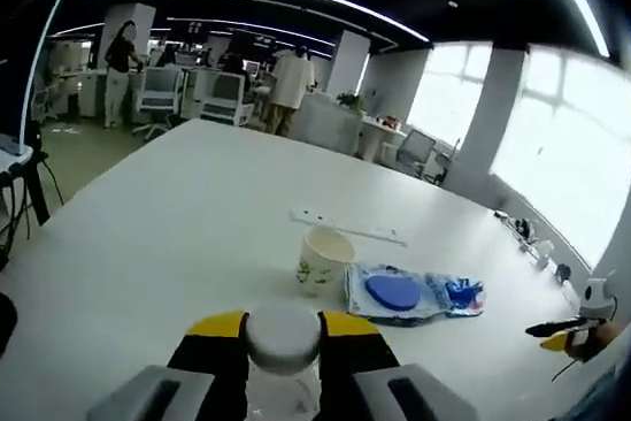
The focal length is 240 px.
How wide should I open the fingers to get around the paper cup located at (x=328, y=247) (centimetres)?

around 6.3 cm

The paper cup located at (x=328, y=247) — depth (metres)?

around 0.335 m

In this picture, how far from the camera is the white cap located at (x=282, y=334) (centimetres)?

around 9.0 cm

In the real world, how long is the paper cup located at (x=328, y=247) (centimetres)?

around 9.6 cm

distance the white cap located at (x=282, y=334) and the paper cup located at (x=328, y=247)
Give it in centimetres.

around 25.3 cm

